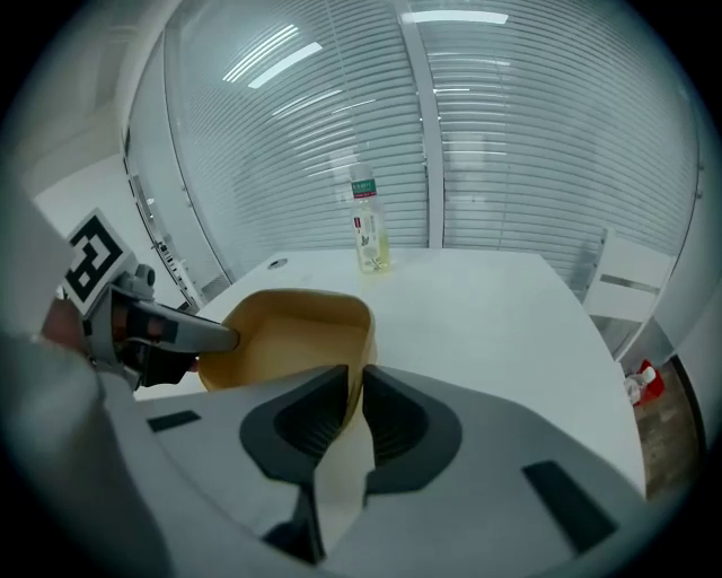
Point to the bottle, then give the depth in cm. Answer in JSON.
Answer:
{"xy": [368, 230], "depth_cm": 28.1}

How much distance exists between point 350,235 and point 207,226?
815mm

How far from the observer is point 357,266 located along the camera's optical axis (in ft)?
1.221

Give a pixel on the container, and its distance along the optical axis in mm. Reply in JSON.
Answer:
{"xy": [295, 333], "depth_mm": 178}

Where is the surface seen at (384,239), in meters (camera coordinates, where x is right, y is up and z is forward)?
(0.039, 0.082, 0.296)

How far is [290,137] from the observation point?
0.348m

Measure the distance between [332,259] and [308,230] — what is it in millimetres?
157

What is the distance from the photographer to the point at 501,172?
254 millimetres

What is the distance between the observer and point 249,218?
1.817 ft

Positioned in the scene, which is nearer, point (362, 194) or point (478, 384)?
point (478, 384)

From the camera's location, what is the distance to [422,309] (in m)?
0.235

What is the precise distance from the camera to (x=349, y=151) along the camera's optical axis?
0.341 meters

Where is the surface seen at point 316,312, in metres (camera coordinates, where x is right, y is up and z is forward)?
(-0.047, -0.027, 0.170)

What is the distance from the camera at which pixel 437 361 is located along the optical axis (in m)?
0.170

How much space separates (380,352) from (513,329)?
17.5 centimetres

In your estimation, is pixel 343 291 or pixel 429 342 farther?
pixel 343 291

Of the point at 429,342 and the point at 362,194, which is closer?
the point at 429,342

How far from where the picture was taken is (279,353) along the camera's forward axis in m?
0.169

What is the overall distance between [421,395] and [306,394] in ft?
0.164
